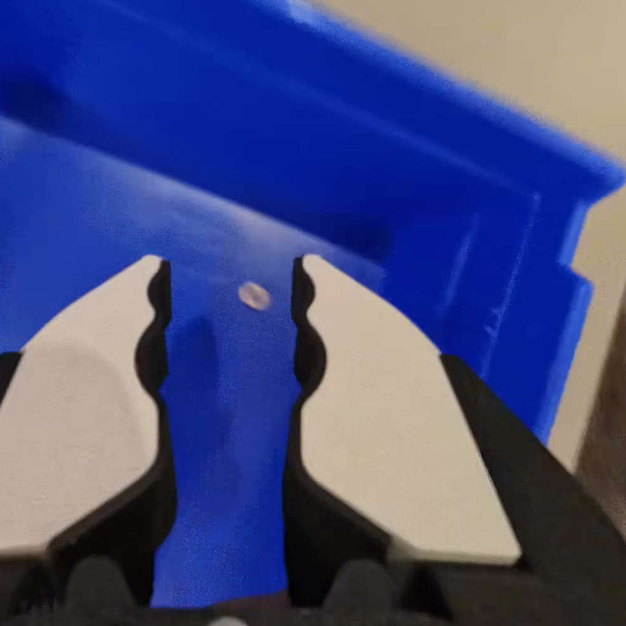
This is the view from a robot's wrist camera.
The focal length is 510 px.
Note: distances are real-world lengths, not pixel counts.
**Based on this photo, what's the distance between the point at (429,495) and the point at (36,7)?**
16.7cm

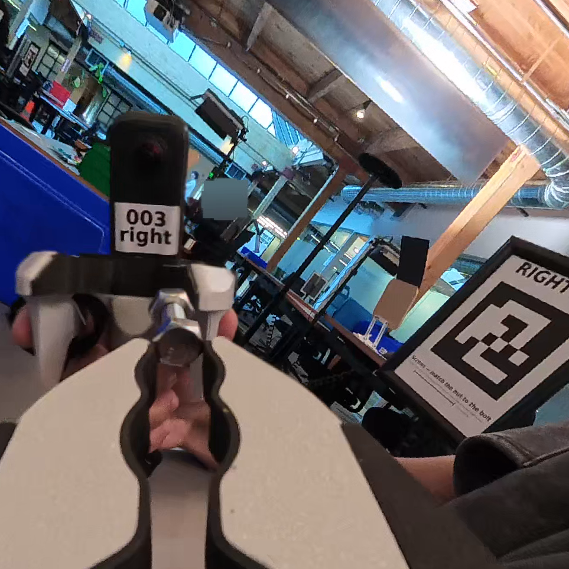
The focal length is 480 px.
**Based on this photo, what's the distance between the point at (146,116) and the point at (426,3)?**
411.5cm

